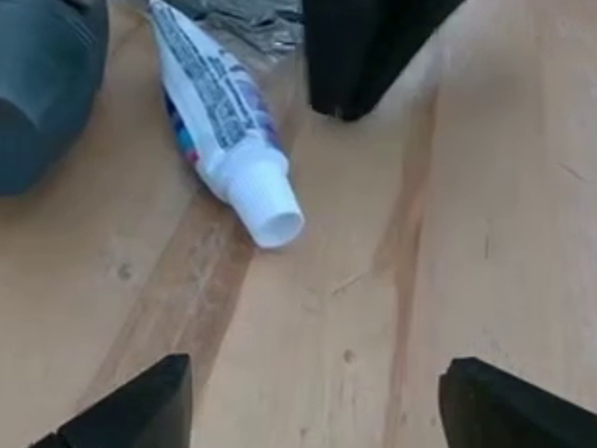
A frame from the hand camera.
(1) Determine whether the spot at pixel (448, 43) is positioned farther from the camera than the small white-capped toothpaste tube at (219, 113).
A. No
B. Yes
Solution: B. Yes
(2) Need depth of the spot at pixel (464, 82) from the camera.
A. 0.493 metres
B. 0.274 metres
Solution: B. 0.274 metres
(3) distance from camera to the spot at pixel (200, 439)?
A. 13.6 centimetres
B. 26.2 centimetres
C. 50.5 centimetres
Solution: A. 13.6 centimetres
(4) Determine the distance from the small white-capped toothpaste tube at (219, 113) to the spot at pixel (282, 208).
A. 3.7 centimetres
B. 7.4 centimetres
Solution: A. 3.7 centimetres
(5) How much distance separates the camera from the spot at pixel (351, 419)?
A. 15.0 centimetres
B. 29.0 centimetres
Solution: A. 15.0 centimetres
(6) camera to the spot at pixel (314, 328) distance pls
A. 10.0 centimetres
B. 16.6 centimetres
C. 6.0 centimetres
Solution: B. 16.6 centimetres
